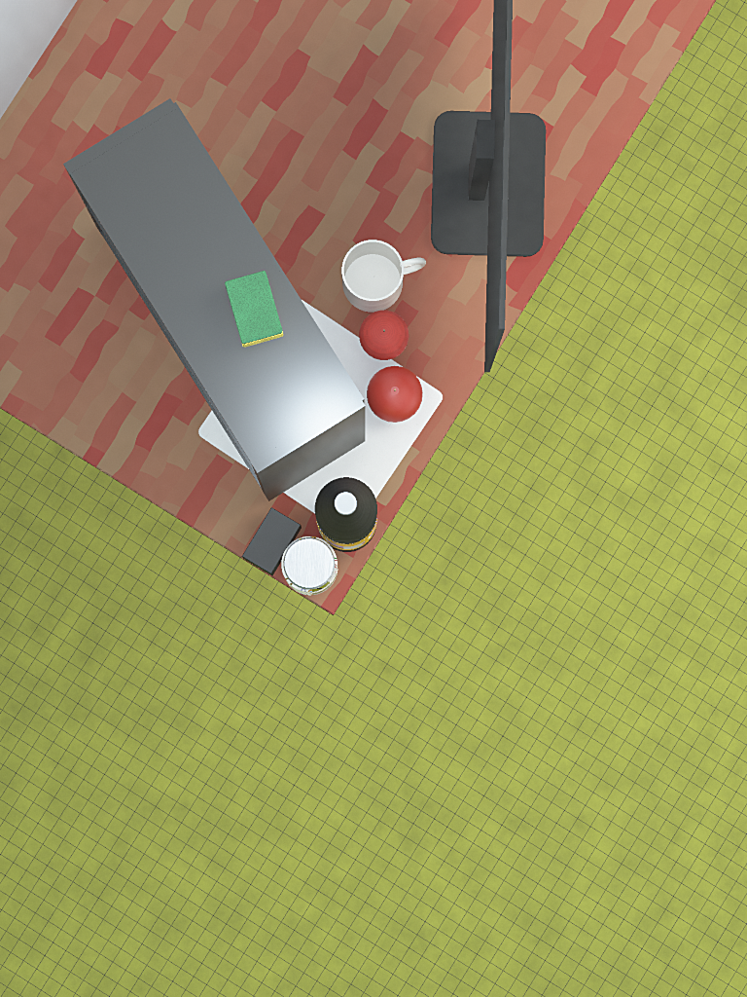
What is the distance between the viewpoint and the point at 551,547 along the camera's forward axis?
14.936 feet

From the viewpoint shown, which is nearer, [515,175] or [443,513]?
[515,175]

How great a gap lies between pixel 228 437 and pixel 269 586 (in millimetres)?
932

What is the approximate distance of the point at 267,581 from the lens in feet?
14.91

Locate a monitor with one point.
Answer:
(484, 182)

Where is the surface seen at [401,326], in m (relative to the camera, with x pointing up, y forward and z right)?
(0.254, 3.605, 0.041)

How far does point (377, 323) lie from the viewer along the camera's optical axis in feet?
11.80

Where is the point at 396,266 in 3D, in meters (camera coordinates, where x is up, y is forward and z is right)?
(0.349, 3.662, 0.034)

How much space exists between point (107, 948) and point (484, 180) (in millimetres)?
1722

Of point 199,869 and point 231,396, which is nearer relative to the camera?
point 231,396

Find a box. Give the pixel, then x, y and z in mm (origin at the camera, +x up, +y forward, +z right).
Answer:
(271, 541), at (-64, 3578, -149)

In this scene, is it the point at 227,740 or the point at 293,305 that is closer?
the point at 293,305

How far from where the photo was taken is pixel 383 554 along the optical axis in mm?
4550

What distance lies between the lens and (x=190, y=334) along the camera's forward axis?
10.696ft

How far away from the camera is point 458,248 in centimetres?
366.7

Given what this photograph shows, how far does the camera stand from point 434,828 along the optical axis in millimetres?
4502

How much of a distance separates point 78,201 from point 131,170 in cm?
41.8

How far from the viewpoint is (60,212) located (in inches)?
144.87

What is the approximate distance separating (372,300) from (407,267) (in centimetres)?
10.9
